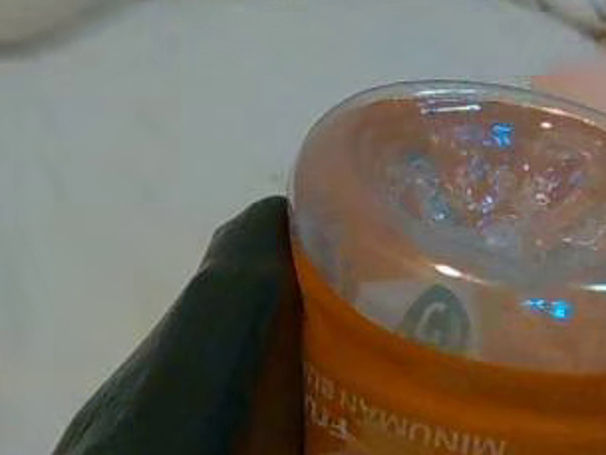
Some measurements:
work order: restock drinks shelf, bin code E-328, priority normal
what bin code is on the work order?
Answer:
the bin code is E-328.
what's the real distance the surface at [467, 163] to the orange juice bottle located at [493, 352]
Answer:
roughly 0.035 m
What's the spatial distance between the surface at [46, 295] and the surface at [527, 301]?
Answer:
Roughly 0.462 m.
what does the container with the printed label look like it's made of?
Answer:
it looks like it's made of clear plastic.
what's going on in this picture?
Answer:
an upside-down clear container with an orange label sits close to the camera next to a dark gripper finger, with a plain pale surface behind it.
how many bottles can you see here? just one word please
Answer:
one
